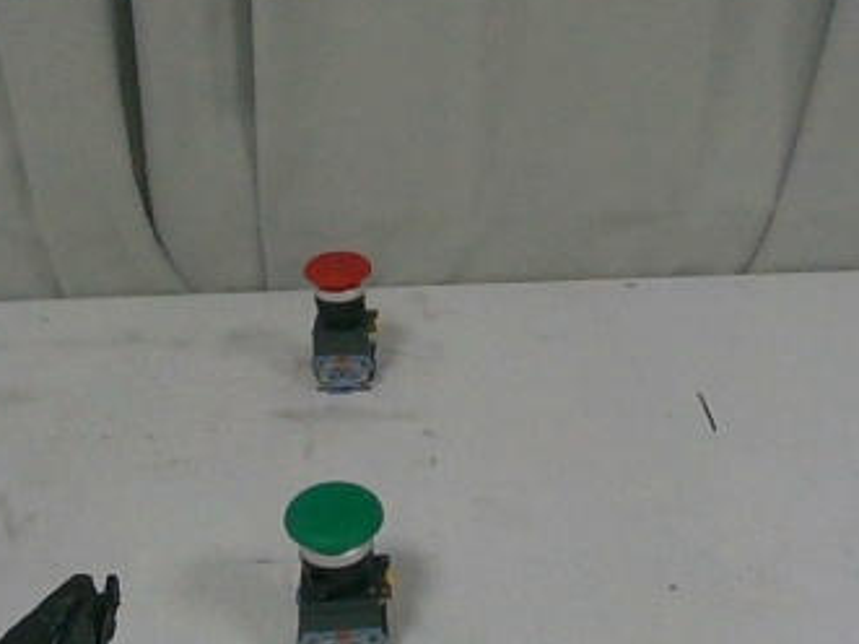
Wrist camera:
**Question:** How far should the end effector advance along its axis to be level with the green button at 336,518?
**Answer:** About 0.233 metres.

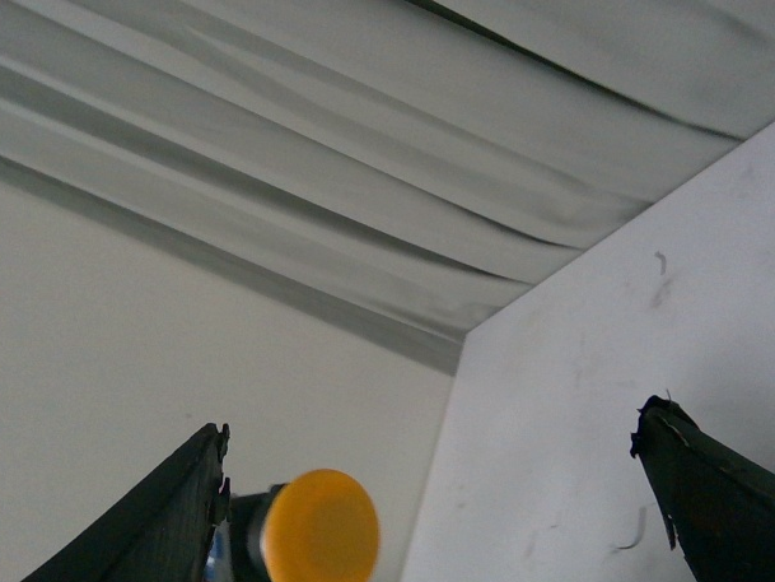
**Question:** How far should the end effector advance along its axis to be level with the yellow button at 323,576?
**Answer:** About 0.019 metres.

